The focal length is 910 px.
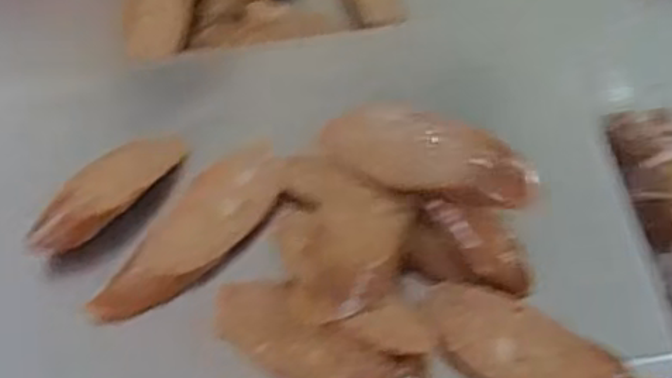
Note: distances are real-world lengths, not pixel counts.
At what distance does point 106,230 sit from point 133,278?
4.8 centimetres

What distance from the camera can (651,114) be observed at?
564 mm

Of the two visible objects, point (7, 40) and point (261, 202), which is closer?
point (261, 202)

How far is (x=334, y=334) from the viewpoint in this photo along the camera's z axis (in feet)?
1.305

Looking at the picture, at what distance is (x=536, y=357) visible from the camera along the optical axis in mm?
388

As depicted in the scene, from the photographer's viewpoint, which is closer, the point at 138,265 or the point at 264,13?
the point at 138,265

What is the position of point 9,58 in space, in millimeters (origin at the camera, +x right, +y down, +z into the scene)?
(-325, -130, 903)

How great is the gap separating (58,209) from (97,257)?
3.7cm

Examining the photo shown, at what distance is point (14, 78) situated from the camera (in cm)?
91.2

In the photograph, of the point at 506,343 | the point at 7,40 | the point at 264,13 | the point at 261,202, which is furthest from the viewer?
the point at 7,40

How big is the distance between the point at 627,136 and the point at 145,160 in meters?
0.288

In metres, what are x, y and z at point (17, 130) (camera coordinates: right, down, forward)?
(-0.327, -0.060, 0.932)

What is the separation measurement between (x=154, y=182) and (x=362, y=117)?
0.371ft

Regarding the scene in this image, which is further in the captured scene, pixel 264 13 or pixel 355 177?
pixel 264 13

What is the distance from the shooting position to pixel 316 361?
0.402 metres

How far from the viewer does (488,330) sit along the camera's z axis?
40.2 centimetres

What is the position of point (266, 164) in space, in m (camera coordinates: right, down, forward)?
(-0.034, -0.012, 0.447)

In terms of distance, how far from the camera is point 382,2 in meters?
0.676

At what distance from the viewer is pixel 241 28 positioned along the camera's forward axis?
25.45 inches

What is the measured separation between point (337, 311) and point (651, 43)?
0.403 meters

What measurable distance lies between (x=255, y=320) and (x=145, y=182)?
0.334 feet

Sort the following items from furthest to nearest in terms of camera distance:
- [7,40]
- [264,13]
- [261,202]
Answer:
1. [7,40]
2. [264,13]
3. [261,202]

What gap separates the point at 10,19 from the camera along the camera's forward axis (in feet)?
2.913
